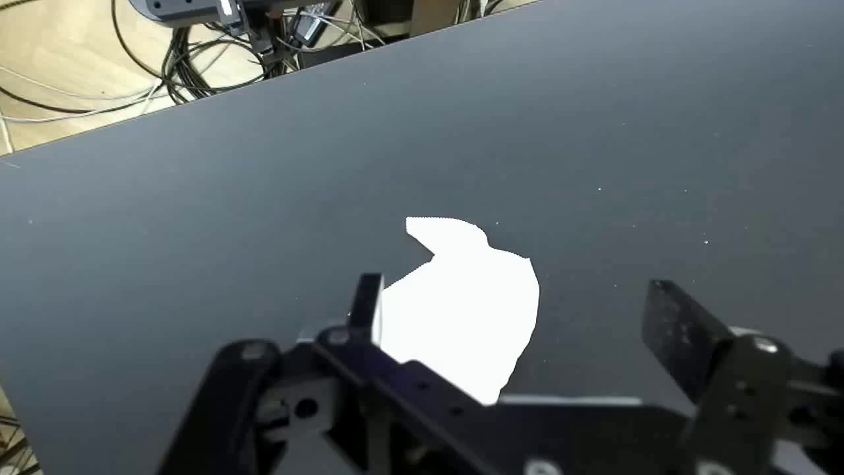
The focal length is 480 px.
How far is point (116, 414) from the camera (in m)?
0.547
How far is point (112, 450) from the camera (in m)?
0.553
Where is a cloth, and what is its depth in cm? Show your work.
Pixel: (462, 309)
Opposite edges: (403, 277), (530, 339)
Size in pixels = √((530 − 403)² + (339 − 277)²) = 141 px
Actual size ≈ 16.7 cm
Distance = focal length × actual size / size in pixels = 480 × 16.7 / 141 = 56.9 cm
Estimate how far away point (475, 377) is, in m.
0.570
